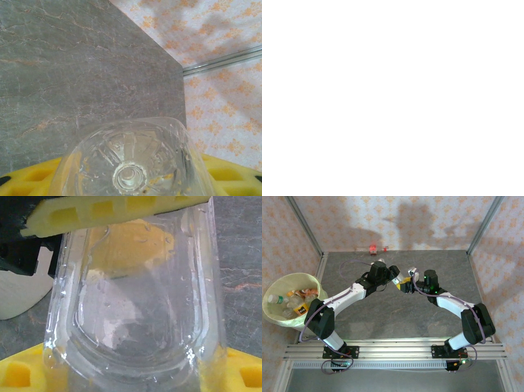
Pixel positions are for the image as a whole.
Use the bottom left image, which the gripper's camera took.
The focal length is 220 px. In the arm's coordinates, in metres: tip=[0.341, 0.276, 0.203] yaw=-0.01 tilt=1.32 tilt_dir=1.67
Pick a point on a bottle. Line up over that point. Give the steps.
Bottle: pixel (135, 319)
Where the gripper would land: (138, 355)
Error right in the picture ≈ 0.010 m
Error up in the picture ≈ -0.002 m
Picture right, in the arm's axes = (cos(yaw), sin(yaw)) = (cos(-0.01), sin(-0.01)) = (1.000, -0.010)
Picture up, in the arm's axes = (-sin(yaw), cos(yaw)) = (0.010, 1.000)
Move = error right × picture right + error up × picture up = 0.010 × (1.000, -0.010) + (-0.002) × (0.010, 1.000) = (0.010, -0.002) m
Target = tip + move = (0.341, 0.276) + (0.010, -0.002) = (0.351, 0.274) m
Distance to move = √(0.010² + (-0.002)²) = 0.010 m
Lined up to begin with (within 0.02 m)? 0.010 < 0.02, so yes
